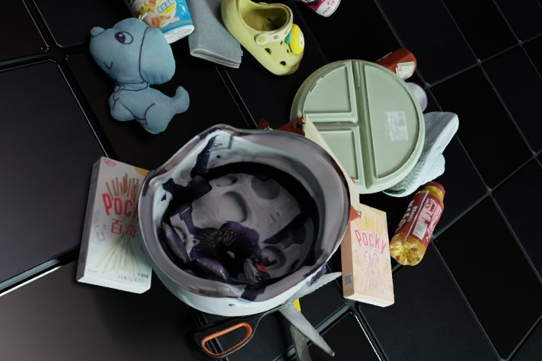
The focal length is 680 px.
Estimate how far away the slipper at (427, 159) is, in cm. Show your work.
Opposite edges: (449, 111), (404, 196)
Physical size across the line of sight ~ 17.1 cm
Size in the image = sqrt((449 - 404)**2 + (196 - 111)**2) = 96 px
Depth = focal length * physical size / size in the image = 680 * 17.1 / 96 = 121.1 cm
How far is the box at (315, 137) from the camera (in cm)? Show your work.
Opposite edges: (288, 121), (361, 214)
Physical size across the line of sight ~ 17.5 cm
Size in the image = sqrt((361 - 288)**2 + (214 - 121)**2) = 118 px
Depth = focal length * physical size / size in the image = 680 * 17.5 / 118 = 100.8 cm
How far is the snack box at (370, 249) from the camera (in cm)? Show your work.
Opposite edges: (361, 204), (369, 304)
Physical size across the line of sight ~ 15.8 cm
Size in the image = sqrt((369 - 361)**2 + (304 - 204)**2) = 100 px
Depth = focal length * physical size / size in the image = 680 * 15.8 / 100 = 107.4 cm
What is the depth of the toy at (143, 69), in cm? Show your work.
Opposite edges: (122, 20), (158, 134)
Physical size across the line of sight ~ 16.3 cm
Size in the image = sqrt((158 - 122)**2 + (134 - 20)**2) = 120 px
Depth = focal length * physical size / size in the image = 680 * 16.3 / 120 = 92.4 cm
